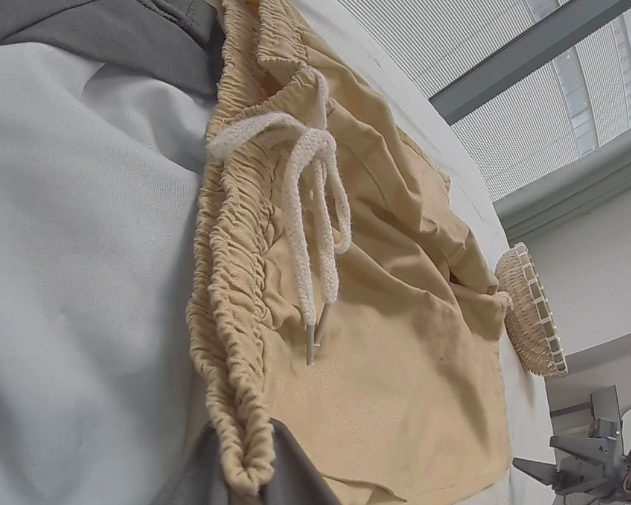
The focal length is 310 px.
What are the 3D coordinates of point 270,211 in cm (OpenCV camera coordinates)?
(-1.8, -1.6, 12.3)

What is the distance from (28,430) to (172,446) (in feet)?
0.153

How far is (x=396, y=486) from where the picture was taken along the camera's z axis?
0.157m

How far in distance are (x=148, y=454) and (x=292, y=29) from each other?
0.207 m

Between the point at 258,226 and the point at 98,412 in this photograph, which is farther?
the point at 258,226

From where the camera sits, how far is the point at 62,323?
0.062 m

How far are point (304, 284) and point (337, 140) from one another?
80mm

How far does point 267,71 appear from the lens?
14.7 centimetres

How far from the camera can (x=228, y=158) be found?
114mm

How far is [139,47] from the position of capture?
3.98 inches

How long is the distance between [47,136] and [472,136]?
67.84 inches

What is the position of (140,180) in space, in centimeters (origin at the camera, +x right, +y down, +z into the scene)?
(-5.5, -2.4, 8.9)

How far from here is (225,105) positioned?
0.130m

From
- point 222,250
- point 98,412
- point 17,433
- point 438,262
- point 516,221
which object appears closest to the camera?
point 17,433

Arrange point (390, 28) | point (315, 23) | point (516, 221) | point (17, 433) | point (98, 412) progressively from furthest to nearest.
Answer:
point (516, 221) → point (390, 28) → point (315, 23) → point (98, 412) → point (17, 433)

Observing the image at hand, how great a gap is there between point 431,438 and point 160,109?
27.4cm

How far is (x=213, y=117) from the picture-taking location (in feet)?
0.419

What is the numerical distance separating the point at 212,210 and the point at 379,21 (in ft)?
4.411

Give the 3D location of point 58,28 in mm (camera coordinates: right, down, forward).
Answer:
(-82, -79, 68)

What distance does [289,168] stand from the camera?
0.117 m

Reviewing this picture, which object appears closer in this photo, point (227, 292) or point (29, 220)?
point (29, 220)

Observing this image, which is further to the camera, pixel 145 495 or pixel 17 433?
pixel 145 495

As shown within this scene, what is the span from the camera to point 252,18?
0.547 ft
